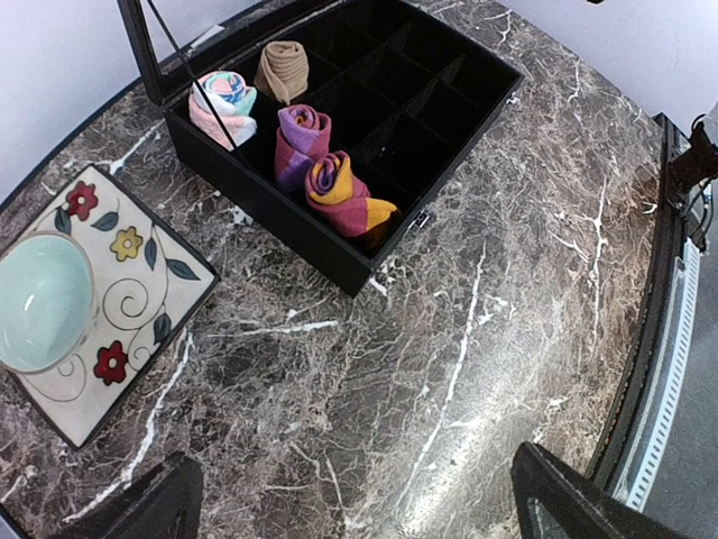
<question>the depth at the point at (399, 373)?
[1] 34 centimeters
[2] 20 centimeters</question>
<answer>[1] 34 centimeters</answer>
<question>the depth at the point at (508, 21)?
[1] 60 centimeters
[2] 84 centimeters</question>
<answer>[1] 60 centimeters</answer>
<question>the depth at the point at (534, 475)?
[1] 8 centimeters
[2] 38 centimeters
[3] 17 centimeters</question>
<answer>[1] 8 centimeters</answer>
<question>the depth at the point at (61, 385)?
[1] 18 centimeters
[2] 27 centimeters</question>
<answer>[2] 27 centimeters</answer>
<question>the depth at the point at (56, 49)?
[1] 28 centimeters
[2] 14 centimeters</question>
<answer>[1] 28 centimeters</answer>
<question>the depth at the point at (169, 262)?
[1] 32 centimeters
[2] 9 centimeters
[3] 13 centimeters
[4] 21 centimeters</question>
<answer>[1] 32 centimeters</answer>
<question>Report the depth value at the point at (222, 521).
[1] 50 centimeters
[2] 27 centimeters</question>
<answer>[2] 27 centimeters</answer>
